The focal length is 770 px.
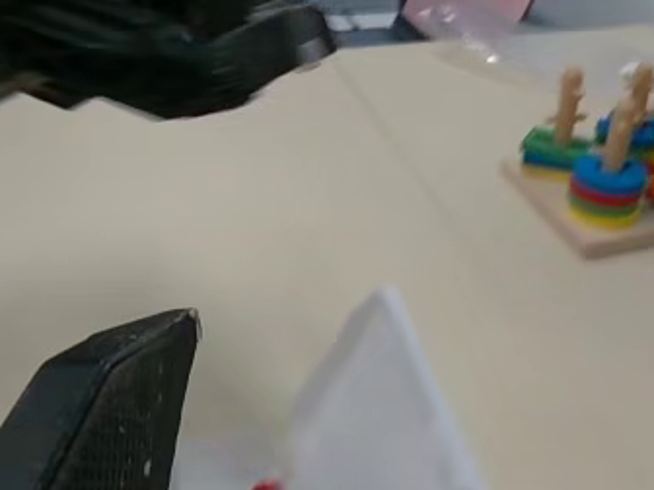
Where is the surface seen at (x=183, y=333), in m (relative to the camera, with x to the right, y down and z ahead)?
(-0.018, 0.011, 0.101)

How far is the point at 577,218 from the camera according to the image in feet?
1.693

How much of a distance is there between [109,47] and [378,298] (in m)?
0.144

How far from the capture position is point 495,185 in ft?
1.896

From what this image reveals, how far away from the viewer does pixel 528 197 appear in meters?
0.556

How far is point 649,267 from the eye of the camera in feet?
1.612

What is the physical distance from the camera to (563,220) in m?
0.517

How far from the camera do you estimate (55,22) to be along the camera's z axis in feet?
0.684

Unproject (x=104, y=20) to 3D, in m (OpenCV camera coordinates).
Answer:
(-0.058, -0.059, 0.206)

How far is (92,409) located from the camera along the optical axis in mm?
73

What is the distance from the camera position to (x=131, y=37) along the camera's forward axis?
203 millimetres

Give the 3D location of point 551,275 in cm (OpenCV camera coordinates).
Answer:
(14.5, 1.9, 48.4)

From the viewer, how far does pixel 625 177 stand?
498 mm
